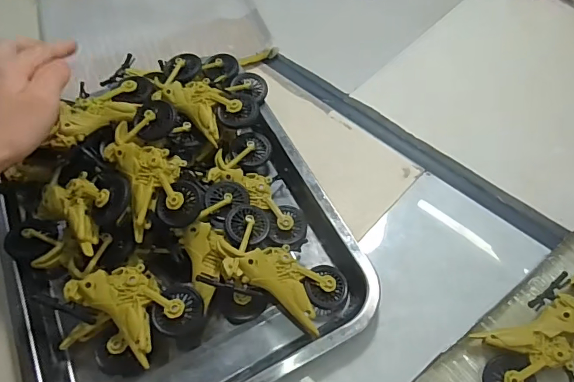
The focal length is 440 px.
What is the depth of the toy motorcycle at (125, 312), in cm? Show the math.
Endpoints: (63, 298), (201, 298)
Physical span ≈ 10.6 cm
Apparent span = 201 - 63 = 138 px
Depth = focal length * physical span / apparent span = 440 * 10.6 / 138 = 33.8 cm
